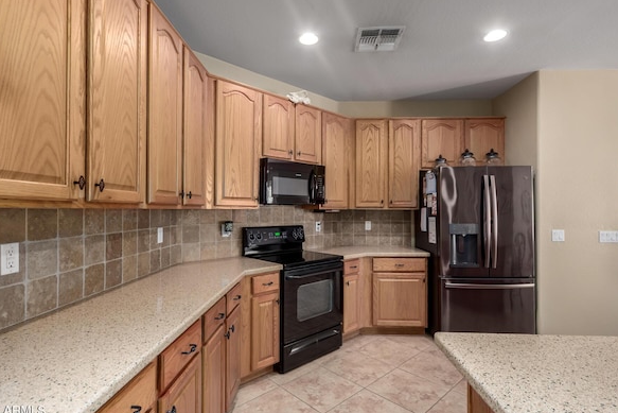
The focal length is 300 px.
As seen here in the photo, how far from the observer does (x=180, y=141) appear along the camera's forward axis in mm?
1799

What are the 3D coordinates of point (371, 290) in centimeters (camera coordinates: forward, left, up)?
(311, -65, -87)

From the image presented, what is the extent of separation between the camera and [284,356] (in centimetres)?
234

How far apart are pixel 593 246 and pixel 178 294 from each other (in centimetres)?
343

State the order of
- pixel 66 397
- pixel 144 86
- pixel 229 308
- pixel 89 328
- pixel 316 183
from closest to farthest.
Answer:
1. pixel 66 397
2. pixel 89 328
3. pixel 144 86
4. pixel 229 308
5. pixel 316 183

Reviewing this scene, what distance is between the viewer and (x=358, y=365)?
2.51 meters

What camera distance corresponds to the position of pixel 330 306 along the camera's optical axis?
271 centimetres

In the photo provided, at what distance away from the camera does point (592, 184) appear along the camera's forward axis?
271 cm

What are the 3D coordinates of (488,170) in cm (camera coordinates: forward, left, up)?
(275, -165, 33)

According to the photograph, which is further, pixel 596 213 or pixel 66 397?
pixel 596 213

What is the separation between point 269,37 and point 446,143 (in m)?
2.18

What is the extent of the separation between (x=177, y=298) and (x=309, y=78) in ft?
7.84

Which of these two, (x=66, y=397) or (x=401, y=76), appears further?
(x=401, y=76)

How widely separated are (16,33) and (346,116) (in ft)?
9.45

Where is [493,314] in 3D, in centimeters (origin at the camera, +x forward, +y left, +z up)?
(273, -168, -98)

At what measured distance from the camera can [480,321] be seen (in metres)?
2.75

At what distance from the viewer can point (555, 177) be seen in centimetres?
273

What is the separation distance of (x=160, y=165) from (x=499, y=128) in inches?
133

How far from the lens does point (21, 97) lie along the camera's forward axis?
0.81 meters

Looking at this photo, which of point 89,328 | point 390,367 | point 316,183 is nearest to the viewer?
point 89,328

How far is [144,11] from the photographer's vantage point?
1.39 metres

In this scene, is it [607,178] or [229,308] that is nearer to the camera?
[229,308]

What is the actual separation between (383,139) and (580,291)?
230 centimetres
